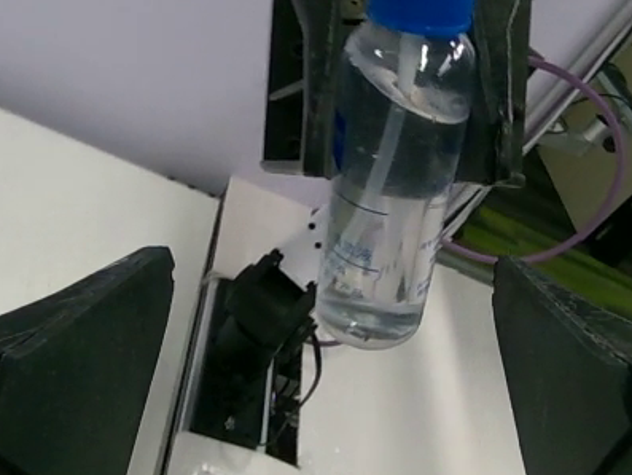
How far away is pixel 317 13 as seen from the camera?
0.518 feet

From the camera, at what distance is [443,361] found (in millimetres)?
854

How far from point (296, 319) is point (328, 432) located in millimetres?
171

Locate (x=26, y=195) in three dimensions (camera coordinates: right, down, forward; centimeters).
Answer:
(-31.5, -4.7, 69.6)

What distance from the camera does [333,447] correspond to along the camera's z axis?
2.217 ft

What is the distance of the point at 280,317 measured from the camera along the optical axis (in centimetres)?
58.2

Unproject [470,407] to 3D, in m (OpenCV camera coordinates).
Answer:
(0.202, 0.221, 0.819)

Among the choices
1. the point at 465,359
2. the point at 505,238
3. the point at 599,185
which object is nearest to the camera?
the point at 465,359

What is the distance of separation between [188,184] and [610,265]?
317.3cm

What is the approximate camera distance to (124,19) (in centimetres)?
73.2

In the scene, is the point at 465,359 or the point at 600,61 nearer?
the point at 600,61

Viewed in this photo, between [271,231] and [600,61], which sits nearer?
[600,61]

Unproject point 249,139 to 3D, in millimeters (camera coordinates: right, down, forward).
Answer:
(-88, -132, 838)

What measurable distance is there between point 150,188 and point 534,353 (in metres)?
0.738

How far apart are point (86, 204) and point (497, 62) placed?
664 mm

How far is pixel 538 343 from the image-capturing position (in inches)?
4.29

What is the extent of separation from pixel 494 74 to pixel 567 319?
0.211 feet

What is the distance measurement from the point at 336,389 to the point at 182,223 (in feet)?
0.903

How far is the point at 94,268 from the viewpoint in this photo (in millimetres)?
676

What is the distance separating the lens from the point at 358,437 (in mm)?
700

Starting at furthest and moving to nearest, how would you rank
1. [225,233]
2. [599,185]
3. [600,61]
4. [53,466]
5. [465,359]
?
[599,185], [465,359], [225,233], [600,61], [53,466]

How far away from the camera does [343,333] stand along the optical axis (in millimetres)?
176

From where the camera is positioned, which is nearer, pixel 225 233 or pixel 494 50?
pixel 494 50
